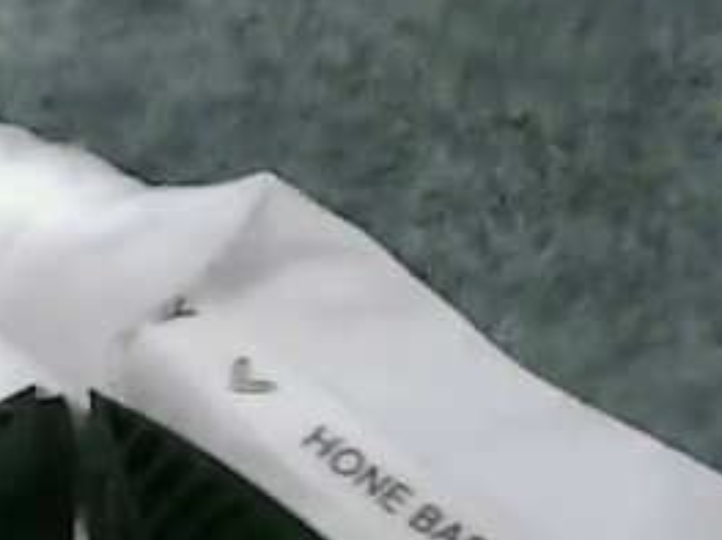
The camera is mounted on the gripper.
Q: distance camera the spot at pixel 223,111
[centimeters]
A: 14.4 cm or so.
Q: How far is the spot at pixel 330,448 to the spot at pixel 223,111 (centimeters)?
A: 4.1 cm or so.
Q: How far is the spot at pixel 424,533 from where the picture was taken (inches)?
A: 5.7 in from the camera.
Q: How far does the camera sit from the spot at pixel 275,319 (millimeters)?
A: Approximately 141 mm.
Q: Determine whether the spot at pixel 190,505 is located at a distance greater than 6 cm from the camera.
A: Yes.
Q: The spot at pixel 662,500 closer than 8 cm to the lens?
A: No.
